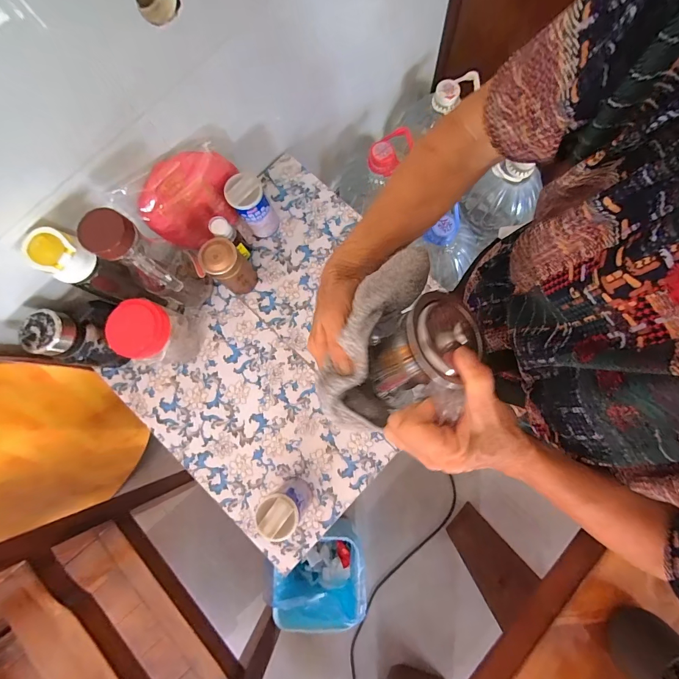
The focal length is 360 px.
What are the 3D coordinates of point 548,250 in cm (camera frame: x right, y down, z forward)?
(16.2, -6.9, 26.2)

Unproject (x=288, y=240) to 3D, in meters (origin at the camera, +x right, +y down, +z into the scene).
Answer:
(-0.099, -0.201, 0.734)

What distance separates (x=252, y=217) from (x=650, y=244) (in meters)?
0.601

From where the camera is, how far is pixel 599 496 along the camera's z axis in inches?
10.54

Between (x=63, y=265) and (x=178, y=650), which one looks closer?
(x=63, y=265)

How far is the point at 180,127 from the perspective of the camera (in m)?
0.592

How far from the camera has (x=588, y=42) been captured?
198 mm

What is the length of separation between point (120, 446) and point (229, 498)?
532 millimetres

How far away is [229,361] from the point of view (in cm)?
70.7

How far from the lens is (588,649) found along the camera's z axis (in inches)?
17.86

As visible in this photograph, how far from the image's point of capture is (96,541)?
0.816m

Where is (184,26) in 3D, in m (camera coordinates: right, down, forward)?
(-0.192, -0.395, 0.471)

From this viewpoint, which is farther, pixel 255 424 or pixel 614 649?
pixel 255 424

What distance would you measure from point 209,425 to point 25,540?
309 mm

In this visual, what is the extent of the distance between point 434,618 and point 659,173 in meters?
1.352

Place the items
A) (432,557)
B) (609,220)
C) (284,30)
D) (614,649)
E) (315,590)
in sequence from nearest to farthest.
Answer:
(609,220), (614,649), (284,30), (315,590), (432,557)

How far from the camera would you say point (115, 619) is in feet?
2.474

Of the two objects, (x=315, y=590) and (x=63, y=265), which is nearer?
(x=63, y=265)

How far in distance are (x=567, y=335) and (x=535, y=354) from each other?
3.3 cm

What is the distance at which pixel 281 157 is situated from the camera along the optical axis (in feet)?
2.502

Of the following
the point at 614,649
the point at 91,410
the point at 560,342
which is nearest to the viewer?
the point at 560,342

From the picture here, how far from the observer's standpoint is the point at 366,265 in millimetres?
343

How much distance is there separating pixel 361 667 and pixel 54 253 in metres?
1.359
